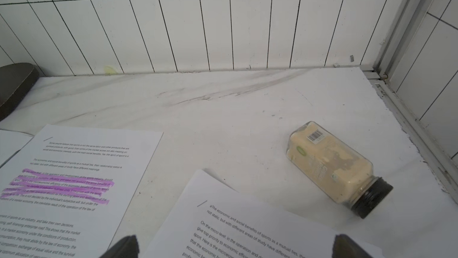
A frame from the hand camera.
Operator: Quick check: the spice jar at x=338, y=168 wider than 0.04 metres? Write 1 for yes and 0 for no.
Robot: 1
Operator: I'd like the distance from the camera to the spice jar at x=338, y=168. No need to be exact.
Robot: About 8 inches from the camera.
